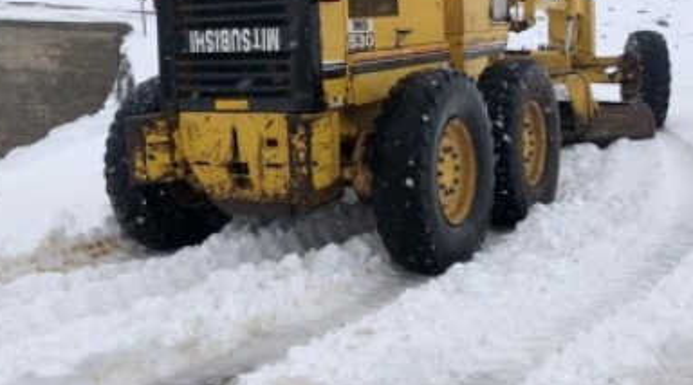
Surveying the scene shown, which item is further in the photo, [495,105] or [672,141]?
[672,141]

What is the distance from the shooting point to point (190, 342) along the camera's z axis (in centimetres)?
431

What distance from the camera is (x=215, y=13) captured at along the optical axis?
5349mm

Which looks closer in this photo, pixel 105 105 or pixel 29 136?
pixel 105 105

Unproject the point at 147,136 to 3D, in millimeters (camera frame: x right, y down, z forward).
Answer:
(-1121, -316, 5436)

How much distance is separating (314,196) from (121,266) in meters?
1.25

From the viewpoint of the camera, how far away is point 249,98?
5257 mm

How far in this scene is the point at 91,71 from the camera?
1886 cm

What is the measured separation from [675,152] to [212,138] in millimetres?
4798

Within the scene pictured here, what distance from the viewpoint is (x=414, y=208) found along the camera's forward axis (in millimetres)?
5056

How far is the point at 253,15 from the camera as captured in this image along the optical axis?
5.23 m

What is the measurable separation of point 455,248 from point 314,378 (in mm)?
1730

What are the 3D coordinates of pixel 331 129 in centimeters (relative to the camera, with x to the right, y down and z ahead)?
(-8, -34, 517)

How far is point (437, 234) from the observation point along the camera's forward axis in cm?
512

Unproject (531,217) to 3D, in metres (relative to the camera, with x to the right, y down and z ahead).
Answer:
(1.17, 0.16, 6.07)

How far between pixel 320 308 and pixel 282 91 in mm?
1203

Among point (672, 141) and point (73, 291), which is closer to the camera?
point (73, 291)

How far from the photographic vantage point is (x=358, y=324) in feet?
14.4

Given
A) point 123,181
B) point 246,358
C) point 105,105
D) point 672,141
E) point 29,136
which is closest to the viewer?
point 246,358

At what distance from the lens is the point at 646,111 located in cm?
894

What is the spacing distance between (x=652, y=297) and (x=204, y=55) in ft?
8.94

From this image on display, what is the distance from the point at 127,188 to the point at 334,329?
2.02 metres

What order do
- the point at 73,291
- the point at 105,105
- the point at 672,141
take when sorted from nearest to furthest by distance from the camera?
1. the point at 73,291
2. the point at 672,141
3. the point at 105,105
